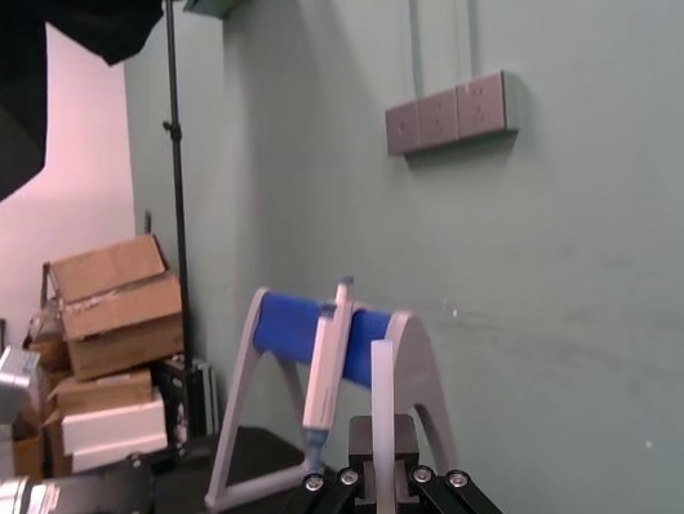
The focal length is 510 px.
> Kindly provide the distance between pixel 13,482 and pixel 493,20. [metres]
~0.832 metres
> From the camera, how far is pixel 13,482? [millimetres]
~428 millimetres
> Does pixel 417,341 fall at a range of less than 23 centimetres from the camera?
no
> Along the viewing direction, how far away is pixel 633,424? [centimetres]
~65.4 centimetres
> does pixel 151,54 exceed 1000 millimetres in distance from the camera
yes
